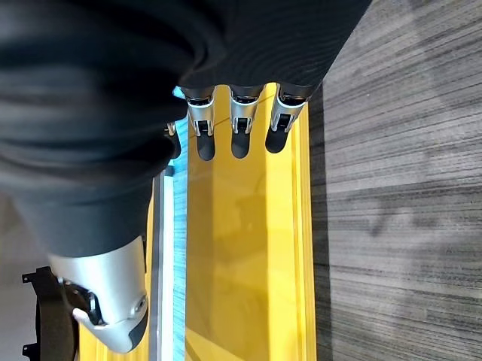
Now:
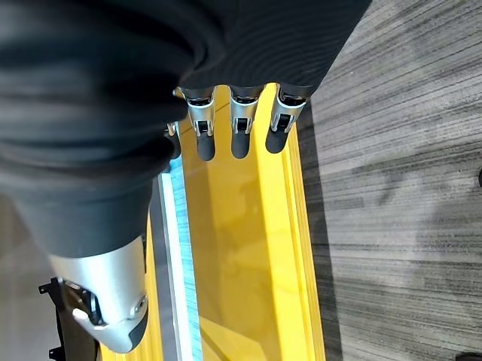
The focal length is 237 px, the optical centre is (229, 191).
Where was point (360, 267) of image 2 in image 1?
[360, 292]
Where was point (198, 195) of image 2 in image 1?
[200, 200]
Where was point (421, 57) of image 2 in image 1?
[439, 86]
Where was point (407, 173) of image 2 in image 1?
[416, 199]
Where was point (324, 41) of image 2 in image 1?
on the gripper
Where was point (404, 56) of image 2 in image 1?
[422, 84]
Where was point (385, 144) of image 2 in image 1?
[396, 168]
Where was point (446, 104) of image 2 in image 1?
[462, 134]
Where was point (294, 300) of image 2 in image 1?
[290, 319]
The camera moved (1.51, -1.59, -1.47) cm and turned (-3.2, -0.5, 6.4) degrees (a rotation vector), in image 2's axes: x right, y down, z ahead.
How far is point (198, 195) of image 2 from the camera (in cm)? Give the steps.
Match in image 1: (200, 200)
Lens distortion: small
Without the rotation = (200, 200) rotated by (3.2, 0.5, -6.4) degrees = (203, 190)
Disparity in x = 203 - 198 = 5 px, too small to triangulate
Estimated depth: about 75.4 cm
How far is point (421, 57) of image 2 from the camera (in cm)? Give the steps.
Match in image 1: (439, 86)
Lens distortion: small
Without the rotation = (439, 86) rotated by (3.2, 0.5, -6.4) degrees = (435, 45)
Disparity in x = 435 - 421 = 14 px
Pixels from centre = 435 - 229 = 206 px
Depth = (focal length * move right - pixels from centre * move ahead) / disparity = (237 * 1.51 - 206 * (-1.47)) / 14 = (357.87 - (-302.82)) / 14 = 660.69 / 14 = 47.2 cm
